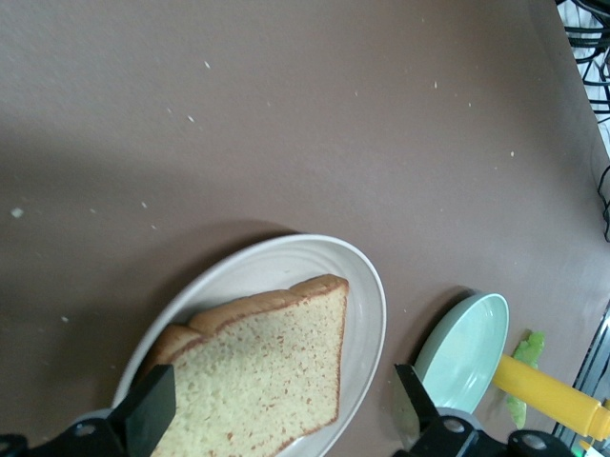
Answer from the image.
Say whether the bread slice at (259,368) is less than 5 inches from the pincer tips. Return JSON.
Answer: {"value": true}
